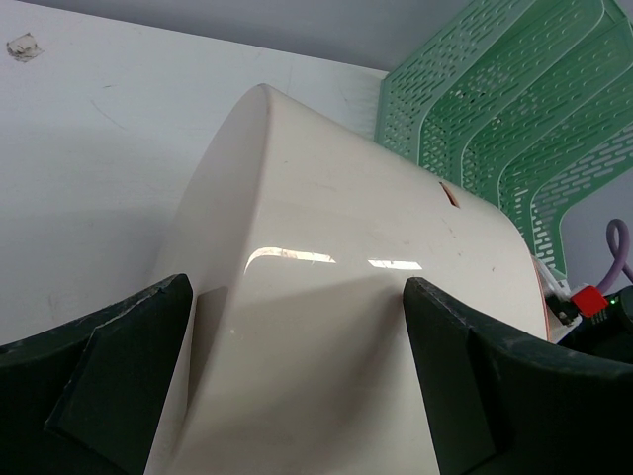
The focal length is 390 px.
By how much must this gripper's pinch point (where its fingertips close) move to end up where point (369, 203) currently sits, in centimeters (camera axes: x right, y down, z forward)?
(2.9, -3.2, 0.5)

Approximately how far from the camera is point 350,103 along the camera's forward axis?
1.864 ft

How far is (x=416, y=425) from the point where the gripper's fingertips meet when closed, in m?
0.073

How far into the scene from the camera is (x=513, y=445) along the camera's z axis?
0.071 m

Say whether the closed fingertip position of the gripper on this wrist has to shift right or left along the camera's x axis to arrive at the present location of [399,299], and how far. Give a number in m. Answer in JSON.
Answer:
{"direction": "right", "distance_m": 0.040}

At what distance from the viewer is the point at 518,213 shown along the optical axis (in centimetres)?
68.1

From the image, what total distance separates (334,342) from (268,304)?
0.093ft

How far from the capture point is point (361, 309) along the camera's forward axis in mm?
138

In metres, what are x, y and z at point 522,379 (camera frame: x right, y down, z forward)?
(0.037, 0.024, 0.066)

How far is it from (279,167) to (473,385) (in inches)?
3.63

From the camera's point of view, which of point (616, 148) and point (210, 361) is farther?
point (616, 148)

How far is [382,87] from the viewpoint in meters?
0.613

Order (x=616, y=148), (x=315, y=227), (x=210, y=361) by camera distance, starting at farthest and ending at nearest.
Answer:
1. (x=616, y=148)
2. (x=315, y=227)
3. (x=210, y=361)

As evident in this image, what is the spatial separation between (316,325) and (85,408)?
0.070 m

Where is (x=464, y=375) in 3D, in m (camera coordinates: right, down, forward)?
(0.037, 0.032, 0.091)

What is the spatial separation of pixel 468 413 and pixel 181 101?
41.3cm

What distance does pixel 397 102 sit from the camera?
1.833 feet

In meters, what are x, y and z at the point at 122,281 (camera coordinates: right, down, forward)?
(-0.158, 0.034, 0.327)

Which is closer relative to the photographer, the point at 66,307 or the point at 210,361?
the point at 210,361

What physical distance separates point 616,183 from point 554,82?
1.054 feet

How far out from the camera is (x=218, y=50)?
462mm

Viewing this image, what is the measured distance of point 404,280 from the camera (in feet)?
0.492

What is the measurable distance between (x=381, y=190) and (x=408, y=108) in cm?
41.3

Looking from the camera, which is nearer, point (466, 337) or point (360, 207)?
point (466, 337)

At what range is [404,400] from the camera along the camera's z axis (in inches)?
5.87

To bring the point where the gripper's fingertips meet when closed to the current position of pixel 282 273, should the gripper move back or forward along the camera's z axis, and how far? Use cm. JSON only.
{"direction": "back", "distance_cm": 2.4}

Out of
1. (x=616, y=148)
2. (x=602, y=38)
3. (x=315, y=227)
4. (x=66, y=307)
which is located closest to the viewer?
(x=315, y=227)
